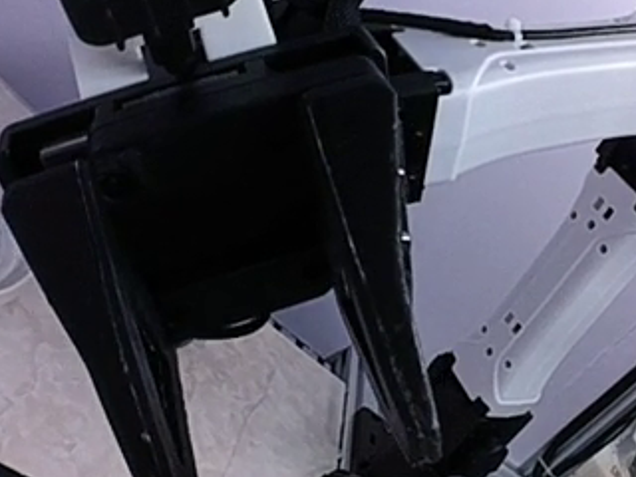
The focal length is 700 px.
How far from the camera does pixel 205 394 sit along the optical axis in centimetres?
52.8

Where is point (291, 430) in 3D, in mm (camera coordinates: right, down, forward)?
(-25, 159, 572)

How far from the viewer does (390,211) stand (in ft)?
0.47

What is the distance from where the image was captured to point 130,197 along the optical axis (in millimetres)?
156

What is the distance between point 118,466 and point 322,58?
332 millimetres

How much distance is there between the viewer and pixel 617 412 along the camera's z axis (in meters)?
0.76

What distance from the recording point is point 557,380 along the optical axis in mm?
768

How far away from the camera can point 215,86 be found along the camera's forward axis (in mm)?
159

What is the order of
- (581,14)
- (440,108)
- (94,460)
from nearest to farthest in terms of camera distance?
(440,108), (94,460), (581,14)

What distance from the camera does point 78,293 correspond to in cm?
13.4

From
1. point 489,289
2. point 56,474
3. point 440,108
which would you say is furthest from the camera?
point 489,289

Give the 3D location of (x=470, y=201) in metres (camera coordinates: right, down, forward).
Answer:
(0.157, -0.038, 0.717)

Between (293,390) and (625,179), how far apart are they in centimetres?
34.6

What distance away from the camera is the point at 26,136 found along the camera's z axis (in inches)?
6.33

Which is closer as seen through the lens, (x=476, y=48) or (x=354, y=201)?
(x=354, y=201)

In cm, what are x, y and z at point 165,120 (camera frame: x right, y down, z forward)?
(-3.4, -2.5, 15.1)

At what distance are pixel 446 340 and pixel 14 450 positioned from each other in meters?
0.53

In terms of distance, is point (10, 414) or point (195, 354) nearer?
point (10, 414)

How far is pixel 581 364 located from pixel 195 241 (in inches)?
27.10

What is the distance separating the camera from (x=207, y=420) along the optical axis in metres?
0.51

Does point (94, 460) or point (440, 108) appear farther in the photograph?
point (94, 460)

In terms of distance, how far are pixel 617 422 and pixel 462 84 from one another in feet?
2.09

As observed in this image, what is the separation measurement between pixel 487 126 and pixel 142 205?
18.1cm
